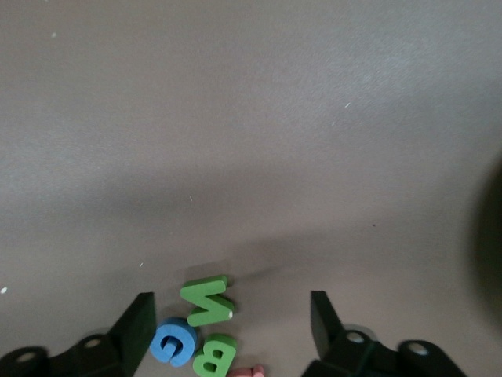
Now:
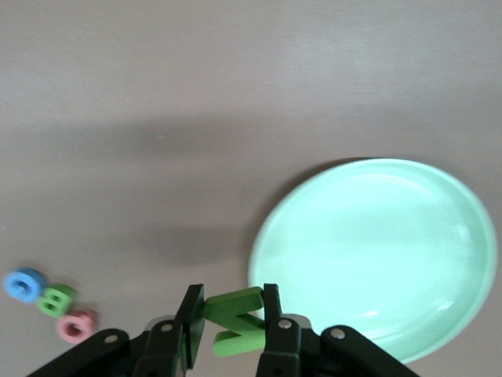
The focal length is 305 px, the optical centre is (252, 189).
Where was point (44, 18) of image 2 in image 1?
out of view
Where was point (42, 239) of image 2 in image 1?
[195, 274]
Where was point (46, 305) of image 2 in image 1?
[206, 365]
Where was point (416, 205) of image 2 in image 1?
out of view
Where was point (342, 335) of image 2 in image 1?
on the gripper
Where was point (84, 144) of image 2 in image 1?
[247, 136]
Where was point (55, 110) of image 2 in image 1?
[209, 99]
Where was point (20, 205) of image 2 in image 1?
[166, 233]
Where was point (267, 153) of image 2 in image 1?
[484, 106]
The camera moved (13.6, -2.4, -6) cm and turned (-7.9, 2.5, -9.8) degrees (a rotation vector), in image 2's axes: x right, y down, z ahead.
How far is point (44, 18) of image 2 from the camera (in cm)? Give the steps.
Same point in image 1: out of view, so can't triangulate
Depth ≈ 22.5 cm
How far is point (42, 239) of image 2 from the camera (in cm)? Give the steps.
Same point in image 1: (195, 274)
Lens distortion: small
Corrected for the turn = (195, 274) rotated by (7.9, -2.5, 9.8) degrees = (173, 219)
Shift in x = 173 − 42 = 131 px
Pixels from centre = 173 − 252 = -79 px
Depth = (focal length × move right − pixels from centre × move ahead) / shift = (305 × 13.6 − (-79) × (-6)) / 131 = (4148 − 474) / 131 = 3674 / 131 = 28.0 cm
